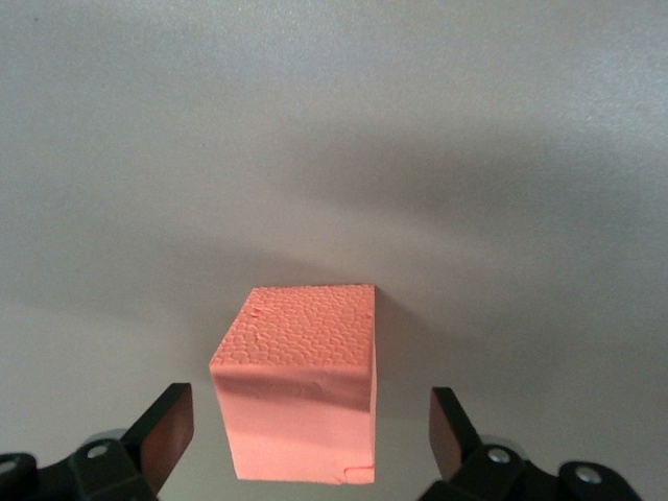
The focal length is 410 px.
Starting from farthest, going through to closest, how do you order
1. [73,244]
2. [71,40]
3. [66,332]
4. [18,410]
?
[18,410], [66,332], [73,244], [71,40]

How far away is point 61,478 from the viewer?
0.331 feet

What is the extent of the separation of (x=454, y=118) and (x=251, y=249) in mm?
107

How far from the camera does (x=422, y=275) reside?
190mm

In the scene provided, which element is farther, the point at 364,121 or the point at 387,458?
the point at 387,458

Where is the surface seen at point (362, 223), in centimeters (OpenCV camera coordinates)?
(1.1, -1.4, 18.2)

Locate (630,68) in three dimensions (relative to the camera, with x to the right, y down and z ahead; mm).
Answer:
(108, -69, 148)

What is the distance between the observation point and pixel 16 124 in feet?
0.586

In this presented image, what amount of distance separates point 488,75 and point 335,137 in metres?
0.064

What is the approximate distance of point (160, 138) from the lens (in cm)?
17.5

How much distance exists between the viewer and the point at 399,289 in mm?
194

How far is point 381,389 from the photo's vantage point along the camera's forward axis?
0.719 ft

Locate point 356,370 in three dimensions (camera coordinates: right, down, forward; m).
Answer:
(0.007, 0.041, 0.142)

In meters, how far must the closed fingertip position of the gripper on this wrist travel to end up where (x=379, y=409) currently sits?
0.073

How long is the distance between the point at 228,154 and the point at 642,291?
19.6 centimetres

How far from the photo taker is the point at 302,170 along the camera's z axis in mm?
175

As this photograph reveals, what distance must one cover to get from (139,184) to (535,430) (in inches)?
9.46

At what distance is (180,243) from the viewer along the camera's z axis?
19.5 cm

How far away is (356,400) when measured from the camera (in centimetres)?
14.7

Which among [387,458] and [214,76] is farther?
[387,458]

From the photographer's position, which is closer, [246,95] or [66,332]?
[246,95]

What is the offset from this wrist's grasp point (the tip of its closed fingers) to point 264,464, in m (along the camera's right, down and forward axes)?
(-0.020, 0.025, 0.002)

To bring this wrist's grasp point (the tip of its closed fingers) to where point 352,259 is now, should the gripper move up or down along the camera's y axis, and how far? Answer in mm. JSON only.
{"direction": "up", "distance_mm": 60}

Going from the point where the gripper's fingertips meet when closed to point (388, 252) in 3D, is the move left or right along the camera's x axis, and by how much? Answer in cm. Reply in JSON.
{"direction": "right", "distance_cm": 3.4}

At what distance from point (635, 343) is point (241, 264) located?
0.635 feet

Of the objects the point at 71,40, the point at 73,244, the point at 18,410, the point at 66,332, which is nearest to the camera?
the point at 71,40

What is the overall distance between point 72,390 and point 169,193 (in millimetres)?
149
